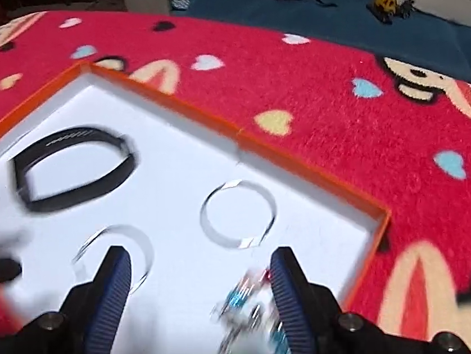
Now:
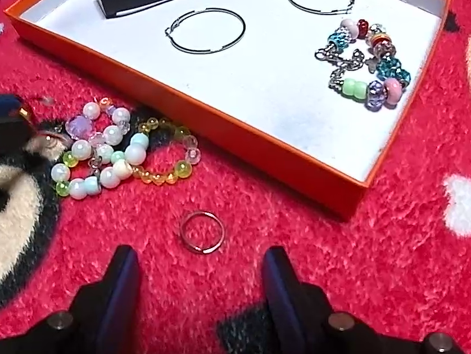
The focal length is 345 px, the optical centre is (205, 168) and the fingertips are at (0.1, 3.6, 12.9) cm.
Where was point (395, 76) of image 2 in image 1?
[281, 353]
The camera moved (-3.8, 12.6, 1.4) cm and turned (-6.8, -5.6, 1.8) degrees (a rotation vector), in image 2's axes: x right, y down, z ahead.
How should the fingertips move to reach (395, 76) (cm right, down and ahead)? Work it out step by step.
Match in image 1: (281, 353)
Lens distortion: too large to triangulate
Estimated depth ≈ 15.7 cm
Right of the camera ≈ 10.0 cm
Down from the camera ≈ -4.8 cm
Offset = (right, down, depth) - fingertips = (10.0, -4.8, 15.7) - (0.1, 3.6, 12.9) = (9.9, -8.4, 2.8) cm
If I closed now, would that point be between the fingertips? no
